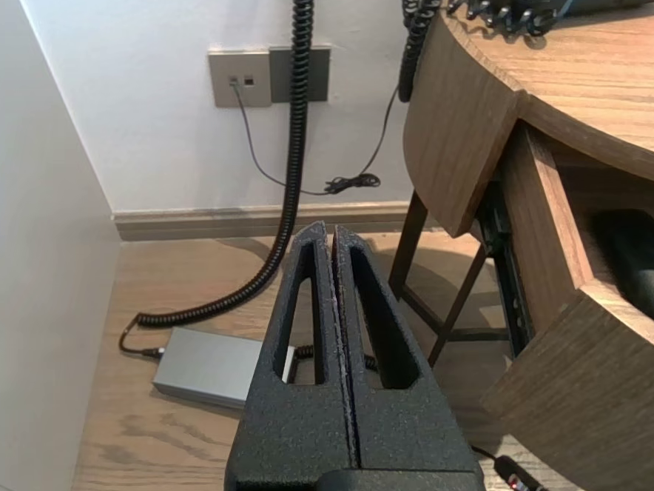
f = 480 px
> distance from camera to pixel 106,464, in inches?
26.3 in
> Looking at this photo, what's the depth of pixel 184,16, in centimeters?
59.8 cm
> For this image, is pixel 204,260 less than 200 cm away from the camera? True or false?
True
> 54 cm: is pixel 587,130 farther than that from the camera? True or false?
False
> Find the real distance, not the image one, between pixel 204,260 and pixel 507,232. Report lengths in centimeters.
65.5 cm
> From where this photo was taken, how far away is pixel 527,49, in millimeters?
356 mm
